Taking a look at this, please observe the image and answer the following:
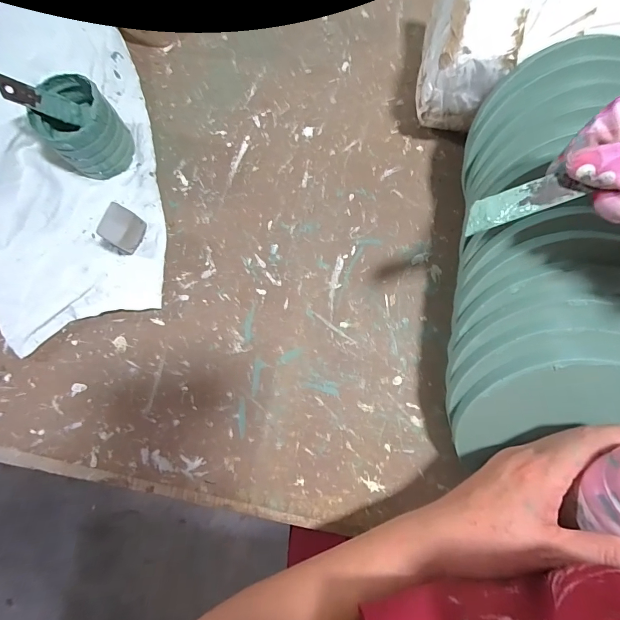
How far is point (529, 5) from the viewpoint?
0.926 feet

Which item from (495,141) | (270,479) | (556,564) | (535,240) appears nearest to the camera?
(556,564)

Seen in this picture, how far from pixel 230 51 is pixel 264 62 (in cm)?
3.8

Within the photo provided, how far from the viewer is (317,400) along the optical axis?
339mm

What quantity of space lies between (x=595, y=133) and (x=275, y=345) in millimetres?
268

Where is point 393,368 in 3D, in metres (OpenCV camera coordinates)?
(0.076, 0.054, 0.343)

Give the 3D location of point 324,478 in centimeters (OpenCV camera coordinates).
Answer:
(1.3, 14.7, 32.9)

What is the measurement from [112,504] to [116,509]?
21mm

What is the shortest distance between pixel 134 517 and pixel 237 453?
3.579 feet

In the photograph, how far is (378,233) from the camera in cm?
36.5

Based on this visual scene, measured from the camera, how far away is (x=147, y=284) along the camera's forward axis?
35.0 cm

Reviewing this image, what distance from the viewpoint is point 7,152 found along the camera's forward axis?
348 millimetres

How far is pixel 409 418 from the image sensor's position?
336 millimetres

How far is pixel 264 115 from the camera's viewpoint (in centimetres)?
38.6

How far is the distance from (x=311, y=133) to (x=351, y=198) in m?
0.082

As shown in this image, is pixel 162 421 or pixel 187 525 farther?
pixel 187 525

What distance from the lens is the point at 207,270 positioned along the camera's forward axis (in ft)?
1.178

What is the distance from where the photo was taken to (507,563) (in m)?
0.222

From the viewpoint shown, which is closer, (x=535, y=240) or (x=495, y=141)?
(x=535, y=240)

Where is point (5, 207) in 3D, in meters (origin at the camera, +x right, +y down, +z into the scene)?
(-0.285, -0.096, 0.352)

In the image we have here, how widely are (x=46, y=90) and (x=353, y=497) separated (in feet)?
1.437

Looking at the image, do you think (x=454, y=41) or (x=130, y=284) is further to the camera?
(x=130, y=284)

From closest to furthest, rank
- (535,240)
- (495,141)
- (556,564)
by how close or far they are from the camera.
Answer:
1. (556,564)
2. (535,240)
3. (495,141)
